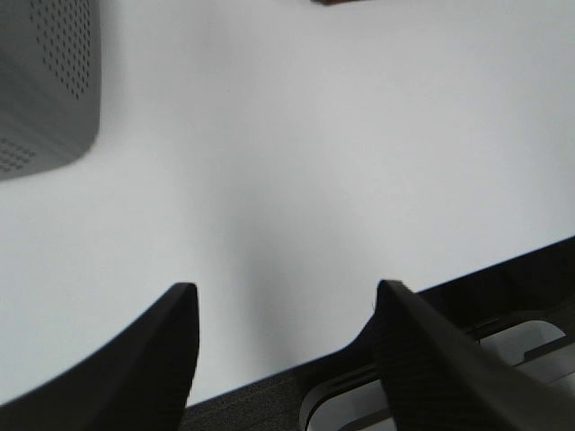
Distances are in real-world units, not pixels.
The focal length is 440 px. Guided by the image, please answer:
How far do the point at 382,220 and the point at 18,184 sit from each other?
1.131ft

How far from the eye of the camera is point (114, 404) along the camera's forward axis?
0.217ft

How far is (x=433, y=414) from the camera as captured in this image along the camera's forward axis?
3.25 inches

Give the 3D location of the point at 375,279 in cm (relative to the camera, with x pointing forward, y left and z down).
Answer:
(41.8, -8.4, 7.9)

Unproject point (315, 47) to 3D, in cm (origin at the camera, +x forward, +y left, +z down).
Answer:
(46.3, -3.1, -15.5)

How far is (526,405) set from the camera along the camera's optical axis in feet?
0.213

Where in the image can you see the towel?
(329, 0)

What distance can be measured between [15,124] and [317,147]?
0.256 metres

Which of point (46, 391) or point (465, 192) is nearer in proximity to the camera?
point (46, 391)

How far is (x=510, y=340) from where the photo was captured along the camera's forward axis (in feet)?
2.754

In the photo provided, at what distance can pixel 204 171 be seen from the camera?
430 millimetres

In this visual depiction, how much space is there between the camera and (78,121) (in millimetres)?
373

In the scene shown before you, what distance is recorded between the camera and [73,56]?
0.350 meters

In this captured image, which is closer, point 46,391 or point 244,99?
point 46,391

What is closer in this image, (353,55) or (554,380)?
(353,55)

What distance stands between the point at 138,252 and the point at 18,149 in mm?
134

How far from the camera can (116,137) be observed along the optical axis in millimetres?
432

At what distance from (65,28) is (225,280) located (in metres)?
0.243
